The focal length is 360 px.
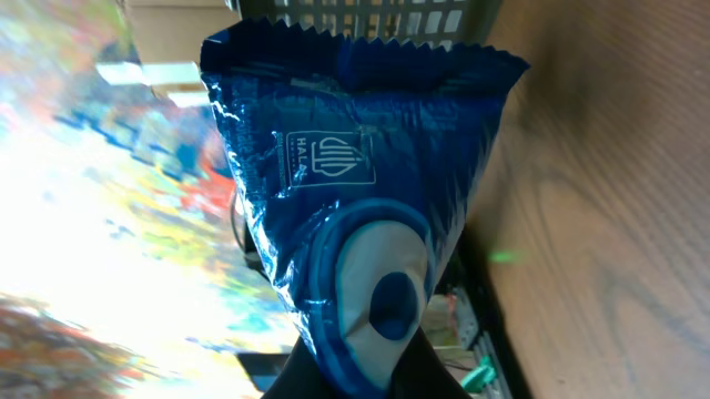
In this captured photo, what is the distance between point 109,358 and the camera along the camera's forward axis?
1788 millimetres

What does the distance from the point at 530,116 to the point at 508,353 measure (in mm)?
251

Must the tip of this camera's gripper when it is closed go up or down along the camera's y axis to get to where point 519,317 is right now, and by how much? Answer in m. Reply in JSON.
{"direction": "down", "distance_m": 0.089}

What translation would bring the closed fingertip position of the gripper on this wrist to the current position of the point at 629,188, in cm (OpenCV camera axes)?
(18.2, -4.1, 13.9)

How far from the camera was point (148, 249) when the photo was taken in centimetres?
127.6

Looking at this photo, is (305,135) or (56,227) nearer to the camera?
(305,135)

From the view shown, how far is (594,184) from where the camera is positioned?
0.264m

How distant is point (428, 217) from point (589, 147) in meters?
0.257

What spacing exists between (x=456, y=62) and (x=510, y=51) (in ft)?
1.112

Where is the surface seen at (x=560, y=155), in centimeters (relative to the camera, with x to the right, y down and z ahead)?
(17.5, -3.5, 30.0)

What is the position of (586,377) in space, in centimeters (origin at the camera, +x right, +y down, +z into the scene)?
(18.3, 14.0, 27.8)

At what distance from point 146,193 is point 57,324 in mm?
992

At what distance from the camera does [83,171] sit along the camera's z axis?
105.3 cm

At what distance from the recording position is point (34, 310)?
1503mm

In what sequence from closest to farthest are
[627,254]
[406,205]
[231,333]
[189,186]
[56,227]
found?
[406,205], [627,254], [189,186], [56,227], [231,333]

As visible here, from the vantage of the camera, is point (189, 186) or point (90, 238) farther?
point (90, 238)

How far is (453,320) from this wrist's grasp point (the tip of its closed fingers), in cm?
43.0

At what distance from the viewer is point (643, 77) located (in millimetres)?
220

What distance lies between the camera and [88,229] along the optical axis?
1.205 metres

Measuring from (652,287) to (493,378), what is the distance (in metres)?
0.223

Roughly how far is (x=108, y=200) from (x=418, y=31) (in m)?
1.136

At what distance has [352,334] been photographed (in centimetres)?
6.1

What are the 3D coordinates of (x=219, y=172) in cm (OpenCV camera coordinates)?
(-39.8, -7.7, 107.9)

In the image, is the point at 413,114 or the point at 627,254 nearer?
the point at 413,114

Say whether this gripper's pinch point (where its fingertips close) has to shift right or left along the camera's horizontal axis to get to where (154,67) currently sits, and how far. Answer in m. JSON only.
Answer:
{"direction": "left", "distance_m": 0.464}

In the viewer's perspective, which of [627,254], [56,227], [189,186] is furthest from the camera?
[56,227]

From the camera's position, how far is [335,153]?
0.245ft
